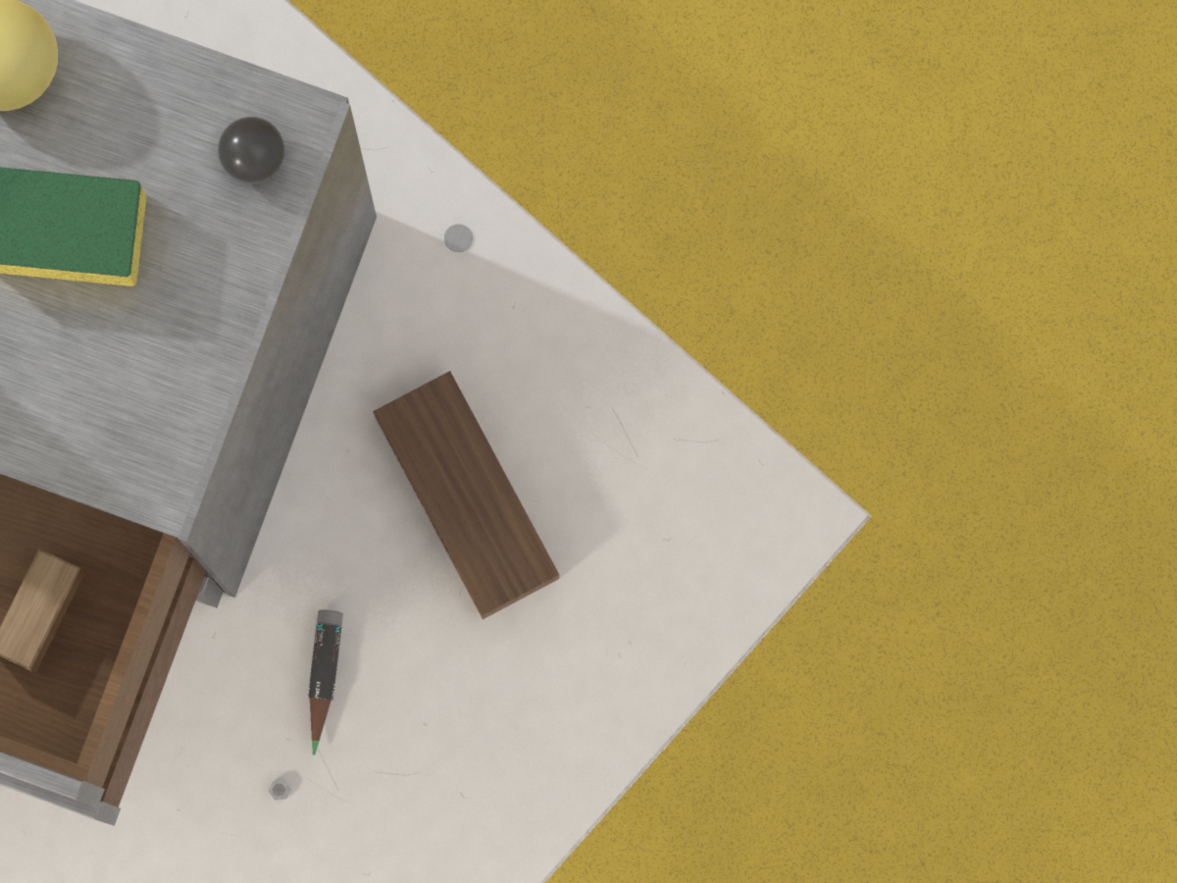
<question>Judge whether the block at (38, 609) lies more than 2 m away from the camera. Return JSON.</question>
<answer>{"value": true}</answer>
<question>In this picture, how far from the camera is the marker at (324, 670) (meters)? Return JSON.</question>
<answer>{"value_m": 2.79}</answer>
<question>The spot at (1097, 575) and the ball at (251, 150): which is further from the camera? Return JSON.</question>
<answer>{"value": "spot at (1097, 575)"}</answer>
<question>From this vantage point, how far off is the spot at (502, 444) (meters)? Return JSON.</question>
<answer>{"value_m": 2.83}</answer>
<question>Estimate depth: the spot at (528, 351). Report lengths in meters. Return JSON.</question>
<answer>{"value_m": 2.83}</answer>
